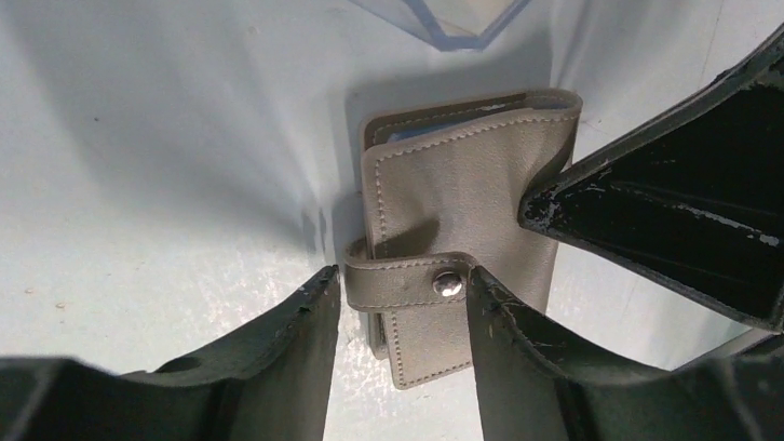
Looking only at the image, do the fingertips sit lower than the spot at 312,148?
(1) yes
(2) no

(1)

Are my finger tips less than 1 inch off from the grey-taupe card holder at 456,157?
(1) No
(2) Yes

(1)

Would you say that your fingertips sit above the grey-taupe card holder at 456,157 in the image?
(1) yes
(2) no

(2)

